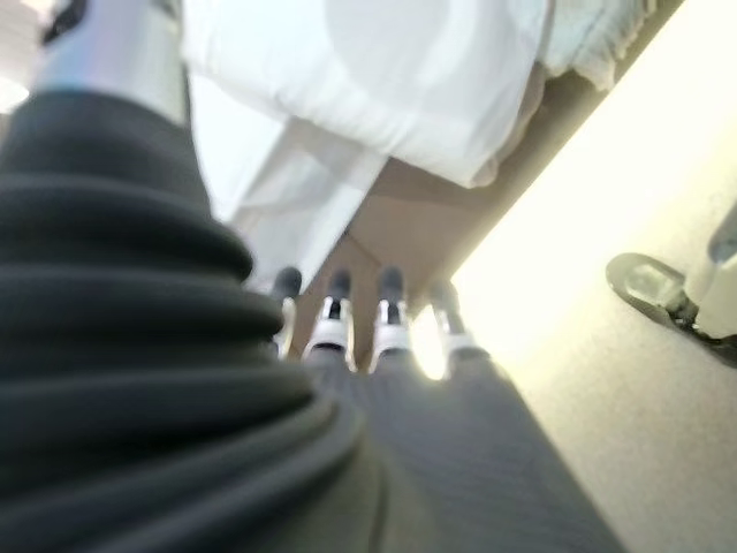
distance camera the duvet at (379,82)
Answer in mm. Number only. 337
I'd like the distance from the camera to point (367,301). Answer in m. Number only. 0.500
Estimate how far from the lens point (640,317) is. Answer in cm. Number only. 43.6
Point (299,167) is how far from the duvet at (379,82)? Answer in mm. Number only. 175
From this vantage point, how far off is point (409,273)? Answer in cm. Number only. 47.1
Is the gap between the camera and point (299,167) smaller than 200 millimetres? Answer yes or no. no
